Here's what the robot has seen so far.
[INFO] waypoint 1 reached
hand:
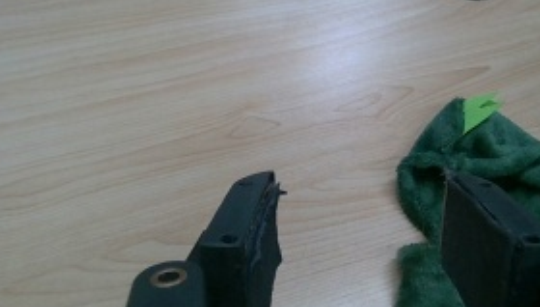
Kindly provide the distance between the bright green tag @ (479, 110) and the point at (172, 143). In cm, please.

17.9 cm.

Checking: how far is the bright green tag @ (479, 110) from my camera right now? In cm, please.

23.8 cm.

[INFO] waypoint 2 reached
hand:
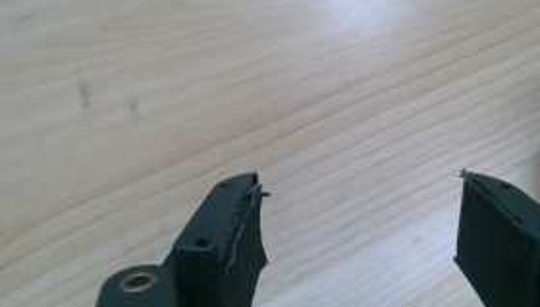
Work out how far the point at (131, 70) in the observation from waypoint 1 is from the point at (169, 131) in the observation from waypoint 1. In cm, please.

6.0 cm.

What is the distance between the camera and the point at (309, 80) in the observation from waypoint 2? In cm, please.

21.5 cm.

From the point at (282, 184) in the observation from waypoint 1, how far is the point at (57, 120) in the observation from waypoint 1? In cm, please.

13.4 cm.

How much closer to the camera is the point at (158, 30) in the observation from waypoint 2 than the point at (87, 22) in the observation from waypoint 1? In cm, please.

6.7 cm.

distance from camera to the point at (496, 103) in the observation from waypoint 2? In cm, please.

19.7 cm.

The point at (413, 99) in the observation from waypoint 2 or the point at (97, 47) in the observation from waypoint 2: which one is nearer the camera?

The point at (413, 99) in the observation from waypoint 2.

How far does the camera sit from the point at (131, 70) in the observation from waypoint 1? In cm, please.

28.3 cm.

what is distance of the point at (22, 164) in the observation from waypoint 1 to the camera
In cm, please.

23.2 cm.

